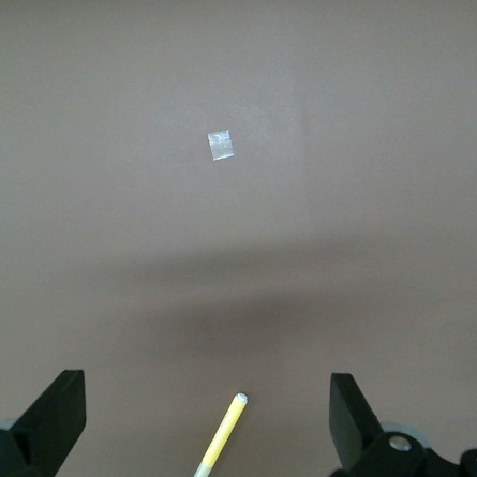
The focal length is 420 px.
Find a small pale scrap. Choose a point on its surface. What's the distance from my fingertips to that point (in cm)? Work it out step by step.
Where the fingertips would meet: pixel (208, 381), depth ≈ 16.4 cm
Small pale scrap: pixel (221, 142), depth ≈ 46.9 cm
Forward = object depth − fingertip depth = 46.9 − 16.4 = 30.5 cm
Right of the fingertips ≈ -0.5 cm
Down from the fingertips ≈ -15.5 cm
Straight-line distance = √(forward² + right² + down²) = √(30.5² + (-0.5)² + (-15.5)²) = 34.2 cm
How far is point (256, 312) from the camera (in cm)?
49.0
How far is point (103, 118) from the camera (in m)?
0.469
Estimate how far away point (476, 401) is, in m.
0.496
